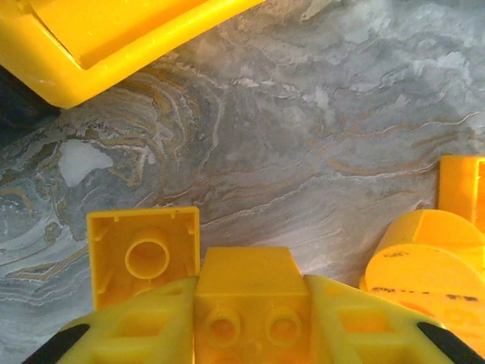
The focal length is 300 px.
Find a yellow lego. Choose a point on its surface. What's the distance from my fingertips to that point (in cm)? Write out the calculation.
Where the fingertips would meet: pixel (250, 294), depth ≈ 9.3 cm
Yellow lego: pixel (142, 249), depth ≈ 9.4 cm
Ahead = object depth − fingertip depth = 9.4 − 9.3 = 0.1 cm
Right of the fingertips ≈ -3.4 cm
Down from the fingertips ≈ -1.4 cm
Straight-line distance = √(ahead² + right² + down²) = √(0.1² + (-3.4)² + (-1.4)²) = 3.7 cm
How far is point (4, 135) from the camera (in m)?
0.092
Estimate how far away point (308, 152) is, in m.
0.130
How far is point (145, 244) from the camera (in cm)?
9.4
